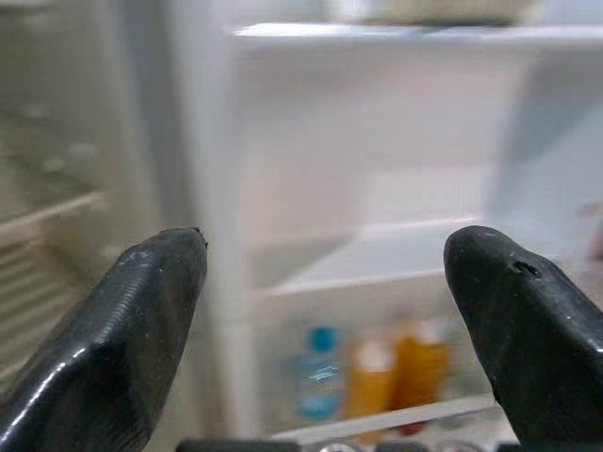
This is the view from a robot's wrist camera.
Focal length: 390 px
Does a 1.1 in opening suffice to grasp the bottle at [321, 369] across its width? no
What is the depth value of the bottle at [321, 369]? The camera is 451 mm from the bottle at [321, 369].
